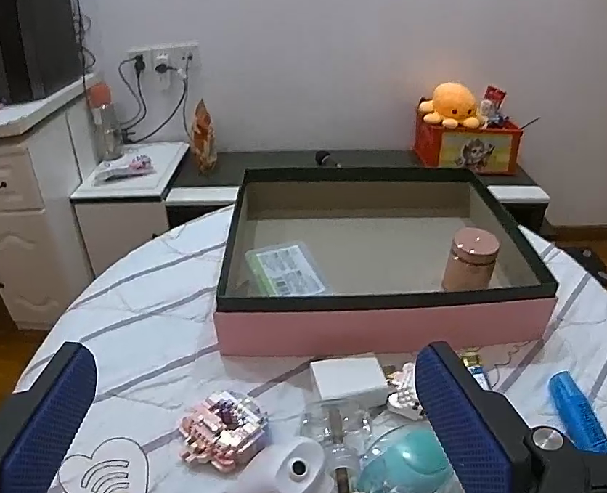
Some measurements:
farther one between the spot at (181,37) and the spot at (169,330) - The spot at (181,37).
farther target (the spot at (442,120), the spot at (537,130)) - The spot at (537,130).
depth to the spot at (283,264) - 0.39 meters.
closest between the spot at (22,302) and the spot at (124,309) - The spot at (124,309).
